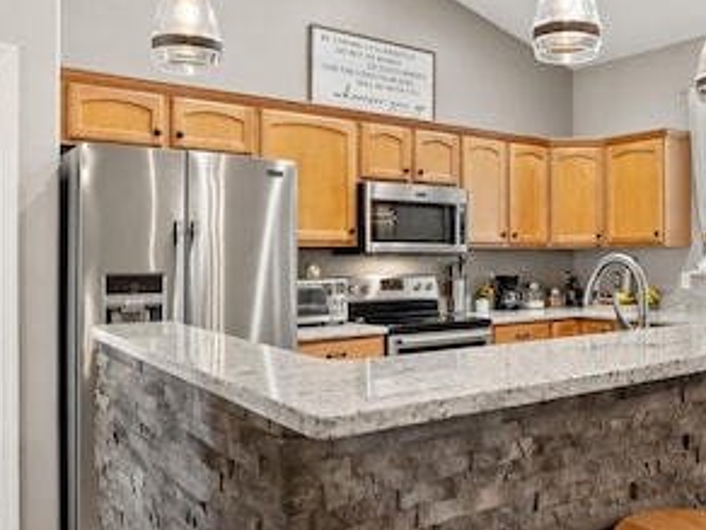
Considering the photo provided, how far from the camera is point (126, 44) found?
423 cm

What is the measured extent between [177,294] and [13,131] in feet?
2.90

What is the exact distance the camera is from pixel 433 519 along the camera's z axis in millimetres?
1300

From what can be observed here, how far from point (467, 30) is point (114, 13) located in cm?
238

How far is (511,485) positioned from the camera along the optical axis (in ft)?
4.57

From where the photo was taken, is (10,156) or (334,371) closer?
(334,371)

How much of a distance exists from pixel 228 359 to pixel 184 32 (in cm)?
134

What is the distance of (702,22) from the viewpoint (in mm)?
4503

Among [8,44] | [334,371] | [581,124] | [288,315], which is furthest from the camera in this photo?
[581,124]

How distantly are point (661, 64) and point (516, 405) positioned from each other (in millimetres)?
4489

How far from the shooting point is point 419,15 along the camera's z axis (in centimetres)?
512

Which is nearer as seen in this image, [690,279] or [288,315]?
[288,315]

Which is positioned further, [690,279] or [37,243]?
[690,279]

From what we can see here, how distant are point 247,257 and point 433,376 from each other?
2379 mm

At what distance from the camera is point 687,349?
1577 mm

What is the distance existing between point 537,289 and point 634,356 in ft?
13.4

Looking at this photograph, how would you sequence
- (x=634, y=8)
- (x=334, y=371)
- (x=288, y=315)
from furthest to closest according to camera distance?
(x=634, y=8) → (x=288, y=315) → (x=334, y=371)

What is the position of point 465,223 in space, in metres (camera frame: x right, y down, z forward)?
(0.75, -0.27, 4.75)

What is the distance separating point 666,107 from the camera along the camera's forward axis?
195 inches

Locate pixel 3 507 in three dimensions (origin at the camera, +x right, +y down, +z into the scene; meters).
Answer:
(-1.30, 0.93, 3.16)

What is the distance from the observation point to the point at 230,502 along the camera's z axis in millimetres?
1370

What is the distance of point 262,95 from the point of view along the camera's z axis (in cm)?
457

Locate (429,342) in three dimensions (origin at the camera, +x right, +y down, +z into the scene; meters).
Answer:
(0.46, 0.44, 4.22)
